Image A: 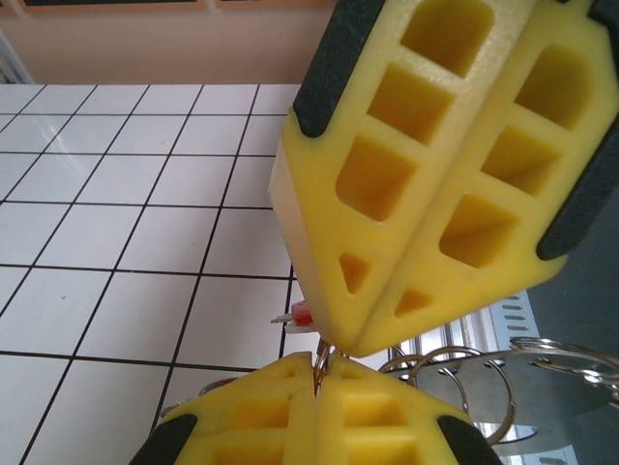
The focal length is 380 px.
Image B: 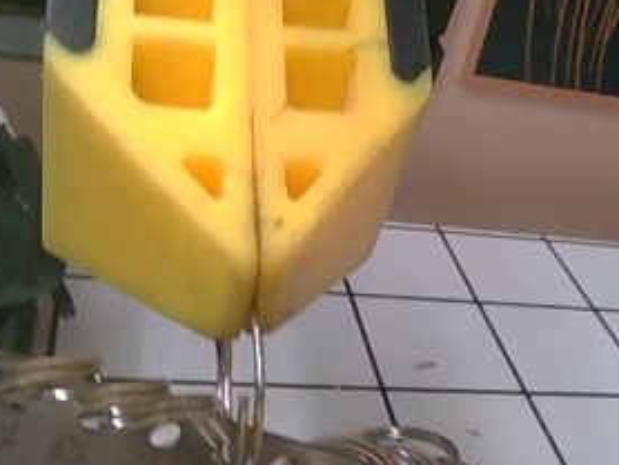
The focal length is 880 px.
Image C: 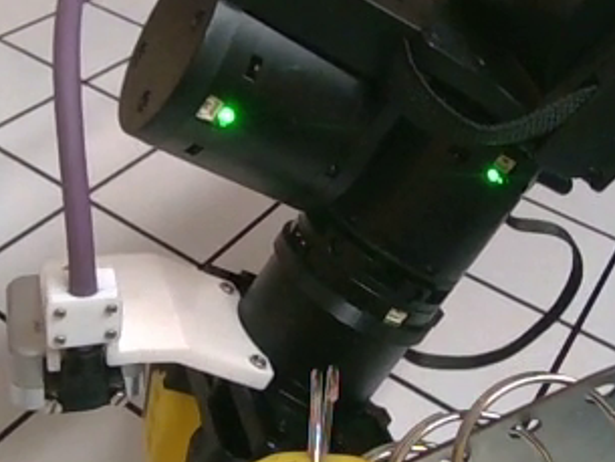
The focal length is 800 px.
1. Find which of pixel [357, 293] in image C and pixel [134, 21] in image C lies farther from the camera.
pixel [134, 21] in image C
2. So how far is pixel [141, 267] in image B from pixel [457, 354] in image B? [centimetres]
51
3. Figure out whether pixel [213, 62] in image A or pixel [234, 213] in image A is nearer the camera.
pixel [234, 213] in image A
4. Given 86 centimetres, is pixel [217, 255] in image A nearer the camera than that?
yes
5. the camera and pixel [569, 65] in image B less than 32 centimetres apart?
no
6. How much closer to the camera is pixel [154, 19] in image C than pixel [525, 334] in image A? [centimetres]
13
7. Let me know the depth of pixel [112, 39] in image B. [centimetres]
11
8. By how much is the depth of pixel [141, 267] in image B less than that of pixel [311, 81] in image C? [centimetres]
9
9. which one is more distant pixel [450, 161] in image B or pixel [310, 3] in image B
pixel [450, 161] in image B
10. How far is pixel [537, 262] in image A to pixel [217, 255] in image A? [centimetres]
39
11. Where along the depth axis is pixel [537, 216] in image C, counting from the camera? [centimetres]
55
